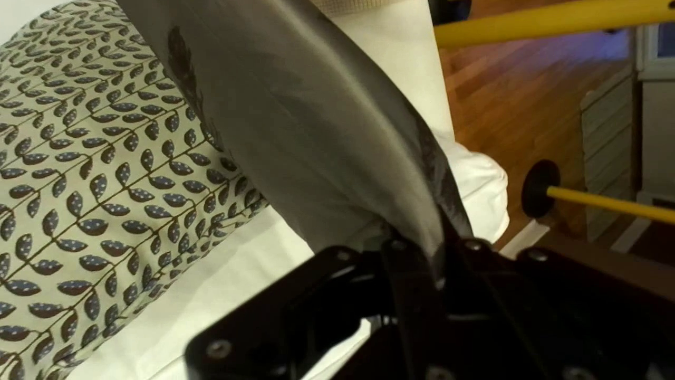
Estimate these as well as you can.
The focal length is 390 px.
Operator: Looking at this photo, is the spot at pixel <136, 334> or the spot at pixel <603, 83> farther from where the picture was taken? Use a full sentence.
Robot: Comparing the spot at pixel <136, 334> with the spot at pixel <603, 83>, the object at greater depth is the spot at pixel <603, 83>.
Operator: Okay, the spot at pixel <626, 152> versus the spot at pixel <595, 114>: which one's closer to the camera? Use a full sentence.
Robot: For the spot at pixel <626, 152> versus the spot at pixel <595, 114>, closer to the camera is the spot at pixel <595, 114>.
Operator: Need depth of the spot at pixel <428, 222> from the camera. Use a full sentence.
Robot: Looking through the camera, the spot at pixel <428, 222> is about 14 cm away.
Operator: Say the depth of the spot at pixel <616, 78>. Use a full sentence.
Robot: The range from the camera to the spot at pixel <616, 78> is 264 cm.
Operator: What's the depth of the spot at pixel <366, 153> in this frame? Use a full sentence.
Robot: Along the camera's viewing axis, the spot at pixel <366, 153> is 15 cm out.
